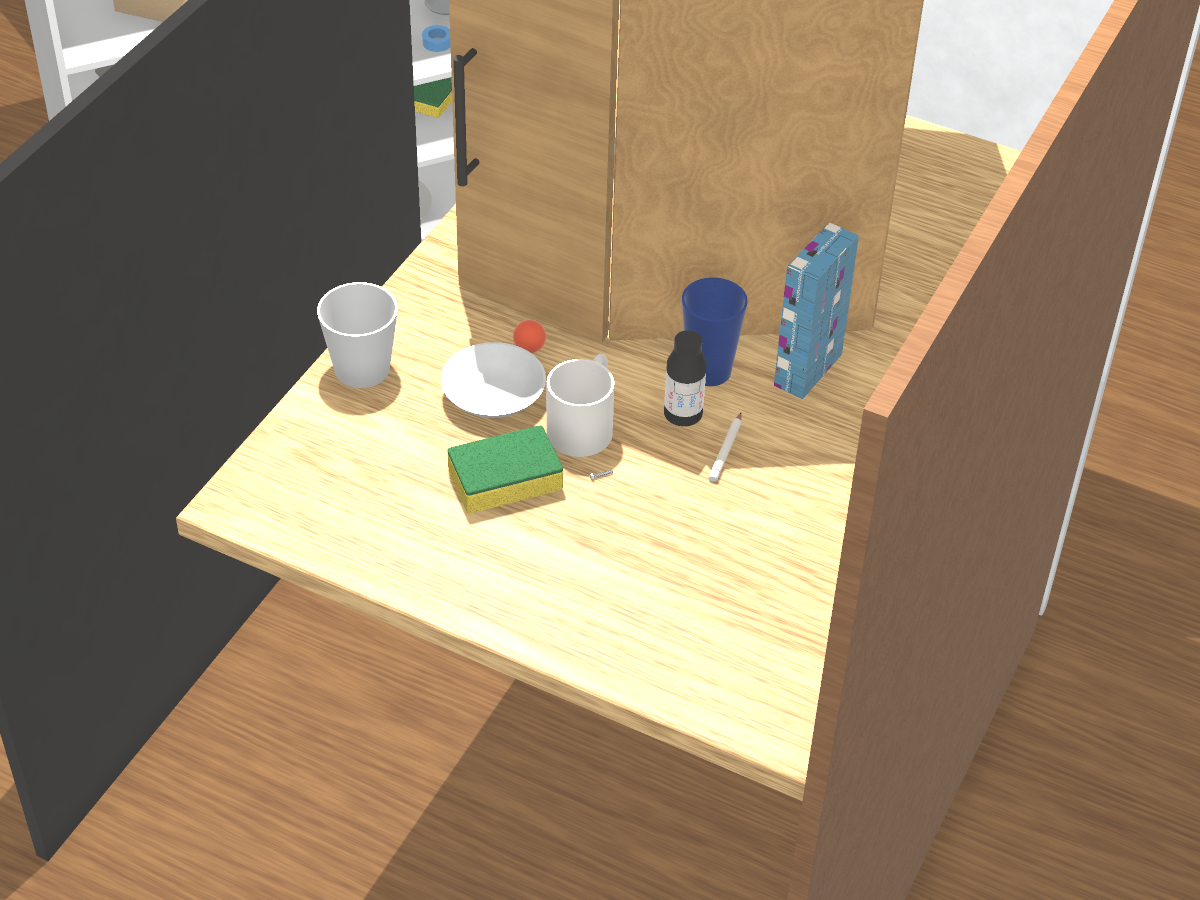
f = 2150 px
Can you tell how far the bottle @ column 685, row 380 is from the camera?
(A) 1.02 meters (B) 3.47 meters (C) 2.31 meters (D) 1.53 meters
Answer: C
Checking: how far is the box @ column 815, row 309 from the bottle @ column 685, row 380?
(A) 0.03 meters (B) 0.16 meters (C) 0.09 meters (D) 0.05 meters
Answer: B
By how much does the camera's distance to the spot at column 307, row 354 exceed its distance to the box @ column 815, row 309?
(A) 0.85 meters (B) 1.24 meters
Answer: A
